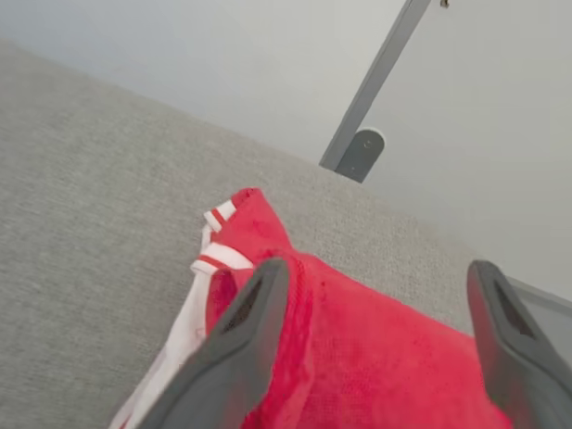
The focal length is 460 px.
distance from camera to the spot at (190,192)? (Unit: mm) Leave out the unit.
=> 300
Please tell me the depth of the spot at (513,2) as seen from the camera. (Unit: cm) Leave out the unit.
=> 42.9
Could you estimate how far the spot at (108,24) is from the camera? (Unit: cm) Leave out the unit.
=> 47.8
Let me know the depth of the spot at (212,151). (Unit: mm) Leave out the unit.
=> 333
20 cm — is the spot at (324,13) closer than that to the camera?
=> no
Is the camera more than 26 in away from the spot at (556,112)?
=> no
